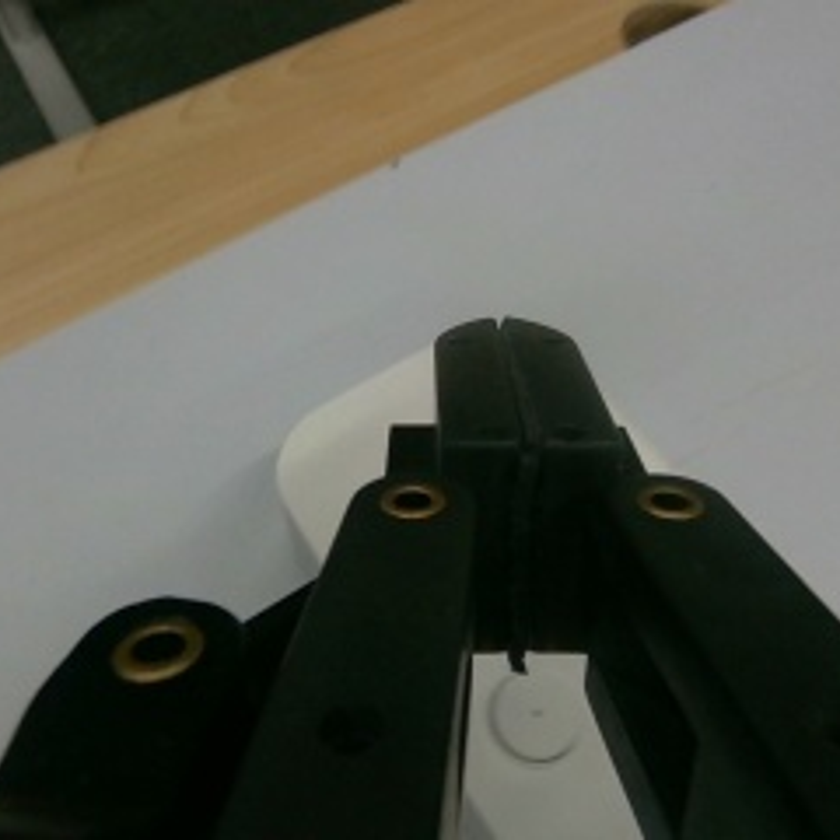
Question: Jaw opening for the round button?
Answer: 1.5 cm

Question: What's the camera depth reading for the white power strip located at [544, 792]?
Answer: 12.1 cm

